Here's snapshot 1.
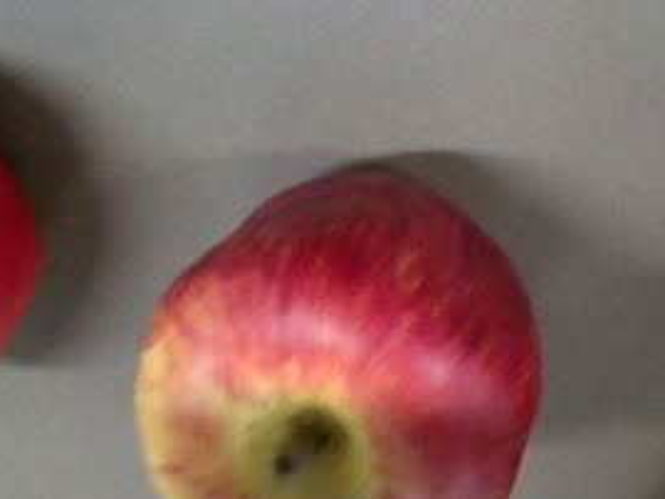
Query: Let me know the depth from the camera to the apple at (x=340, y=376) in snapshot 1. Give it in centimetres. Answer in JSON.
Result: {"answer_cm": 15.2}
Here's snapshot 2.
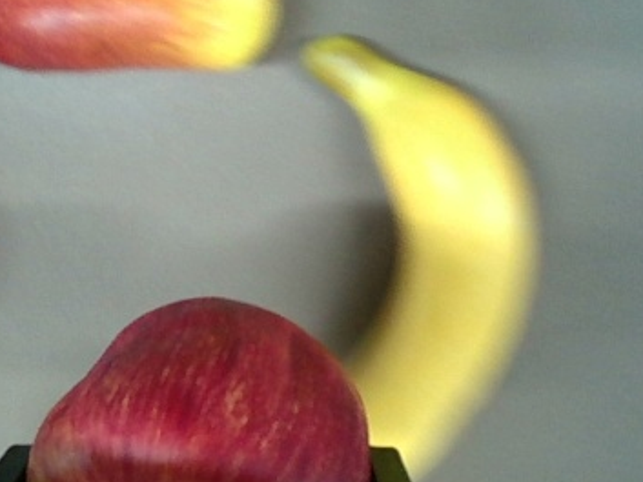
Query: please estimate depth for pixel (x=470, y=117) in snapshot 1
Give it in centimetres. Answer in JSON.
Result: {"answer_cm": 19.3}
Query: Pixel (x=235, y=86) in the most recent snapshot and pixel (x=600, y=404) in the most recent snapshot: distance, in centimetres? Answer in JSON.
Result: {"answer_cm": 18.2}
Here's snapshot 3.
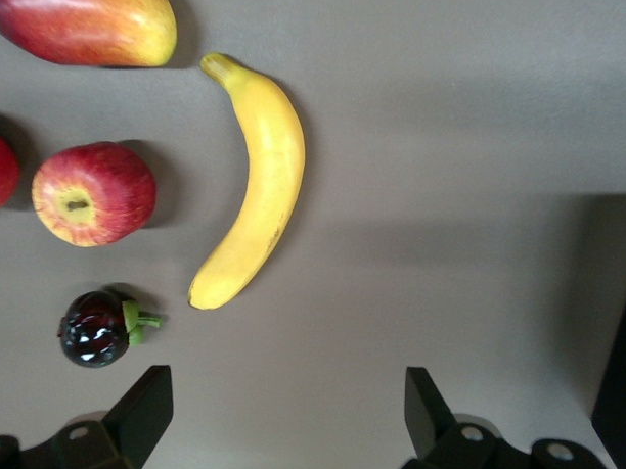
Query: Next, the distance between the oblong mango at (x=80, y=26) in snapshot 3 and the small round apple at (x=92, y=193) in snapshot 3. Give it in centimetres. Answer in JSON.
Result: {"answer_cm": 9.7}
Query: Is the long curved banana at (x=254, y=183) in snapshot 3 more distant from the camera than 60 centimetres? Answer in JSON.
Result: {"answer": false}
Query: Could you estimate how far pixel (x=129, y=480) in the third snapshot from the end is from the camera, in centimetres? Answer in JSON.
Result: {"answer_cm": 25.8}
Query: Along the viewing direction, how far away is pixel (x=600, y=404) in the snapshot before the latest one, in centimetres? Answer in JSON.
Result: {"answer_cm": 28.1}
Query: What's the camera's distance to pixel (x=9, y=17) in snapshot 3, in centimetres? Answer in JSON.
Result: {"answer_cm": 22.6}
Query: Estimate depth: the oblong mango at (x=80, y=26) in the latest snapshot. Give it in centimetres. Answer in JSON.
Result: {"answer_cm": 22.6}
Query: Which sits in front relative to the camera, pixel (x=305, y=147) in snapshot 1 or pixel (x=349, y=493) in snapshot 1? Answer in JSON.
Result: {"answer": "pixel (x=349, y=493) in snapshot 1"}
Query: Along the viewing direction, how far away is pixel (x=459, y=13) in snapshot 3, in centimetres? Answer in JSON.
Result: {"answer_cm": 25.3}
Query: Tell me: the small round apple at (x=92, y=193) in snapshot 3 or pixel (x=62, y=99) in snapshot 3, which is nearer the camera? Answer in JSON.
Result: {"answer": "small round apple at (x=92, y=193) in snapshot 3"}
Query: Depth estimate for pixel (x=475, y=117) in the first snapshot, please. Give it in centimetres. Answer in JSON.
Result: {"answer_cm": 19.3}
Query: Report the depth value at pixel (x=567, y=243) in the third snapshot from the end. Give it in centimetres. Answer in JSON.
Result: {"answer_cm": 19.8}
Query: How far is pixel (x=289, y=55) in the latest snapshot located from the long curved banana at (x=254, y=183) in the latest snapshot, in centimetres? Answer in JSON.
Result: {"answer_cm": 9.1}
